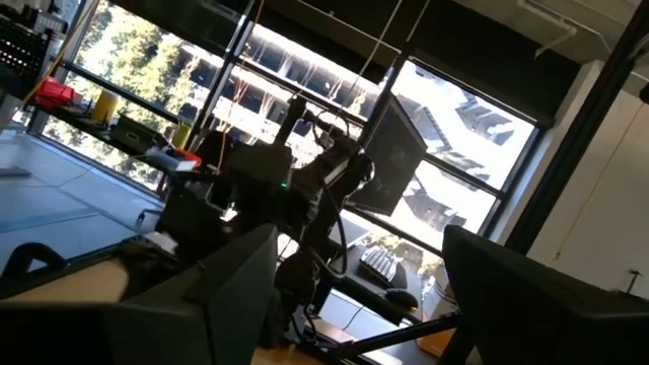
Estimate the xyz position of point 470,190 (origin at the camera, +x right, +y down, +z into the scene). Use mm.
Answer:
(1574, 47, 3615)

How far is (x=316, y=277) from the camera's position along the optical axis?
2.238 ft

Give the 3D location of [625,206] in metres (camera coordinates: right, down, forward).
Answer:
(2.617, 0.180, 2.851)

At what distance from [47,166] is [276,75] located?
8.067ft

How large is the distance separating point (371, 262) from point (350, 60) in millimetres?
2728

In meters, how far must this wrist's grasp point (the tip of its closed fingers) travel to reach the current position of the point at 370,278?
1.143

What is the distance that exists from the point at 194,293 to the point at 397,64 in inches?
145.32

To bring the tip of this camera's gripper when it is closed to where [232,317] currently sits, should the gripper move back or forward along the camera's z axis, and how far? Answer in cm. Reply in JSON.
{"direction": "back", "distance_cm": 3.8}

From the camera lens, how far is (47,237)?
218.6 cm

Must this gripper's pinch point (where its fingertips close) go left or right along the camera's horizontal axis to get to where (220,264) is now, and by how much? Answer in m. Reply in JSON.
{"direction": "left", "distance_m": 0.035}

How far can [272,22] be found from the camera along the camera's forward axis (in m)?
3.488

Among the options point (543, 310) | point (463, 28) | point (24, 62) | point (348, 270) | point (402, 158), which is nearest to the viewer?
point (543, 310)

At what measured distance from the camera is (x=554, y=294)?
61mm

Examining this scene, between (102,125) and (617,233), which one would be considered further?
(617,233)

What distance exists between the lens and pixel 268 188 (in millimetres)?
327

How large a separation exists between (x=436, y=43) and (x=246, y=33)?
200.2 cm

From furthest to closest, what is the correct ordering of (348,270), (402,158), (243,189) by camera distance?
(402,158)
(348,270)
(243,189)

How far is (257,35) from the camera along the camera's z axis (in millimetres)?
3506

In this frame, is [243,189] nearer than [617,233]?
Yes

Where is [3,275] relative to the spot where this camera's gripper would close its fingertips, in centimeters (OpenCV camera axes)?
(-52.8, 12.4, 41.0)

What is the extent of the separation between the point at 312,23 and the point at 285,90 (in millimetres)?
758

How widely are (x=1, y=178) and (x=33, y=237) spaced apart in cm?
92.5

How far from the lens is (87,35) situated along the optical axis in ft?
11.447

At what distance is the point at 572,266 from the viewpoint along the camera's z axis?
2.902 meters

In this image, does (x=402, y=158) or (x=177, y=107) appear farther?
(x=177, y=107)

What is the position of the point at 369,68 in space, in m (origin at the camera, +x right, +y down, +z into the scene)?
(0.446, -1.250, 3.483)

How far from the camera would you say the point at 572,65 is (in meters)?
3.344
